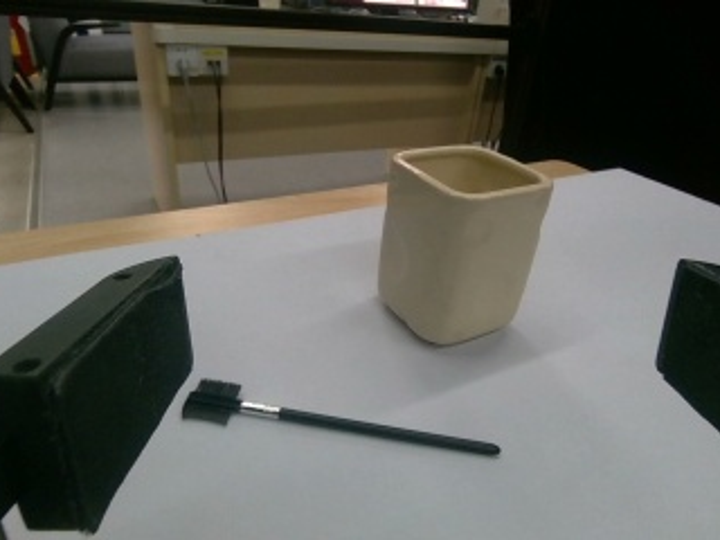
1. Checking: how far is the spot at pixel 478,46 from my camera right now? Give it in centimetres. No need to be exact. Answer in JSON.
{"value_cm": 181}
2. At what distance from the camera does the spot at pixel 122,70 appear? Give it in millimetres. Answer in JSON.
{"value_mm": 3459}
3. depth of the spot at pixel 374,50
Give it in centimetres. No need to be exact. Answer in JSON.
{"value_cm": 171}
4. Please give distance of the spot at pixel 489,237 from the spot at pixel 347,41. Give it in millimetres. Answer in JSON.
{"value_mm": 1528}
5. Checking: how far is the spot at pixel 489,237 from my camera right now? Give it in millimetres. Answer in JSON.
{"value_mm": 275}
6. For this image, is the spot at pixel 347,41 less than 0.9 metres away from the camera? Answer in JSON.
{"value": false}
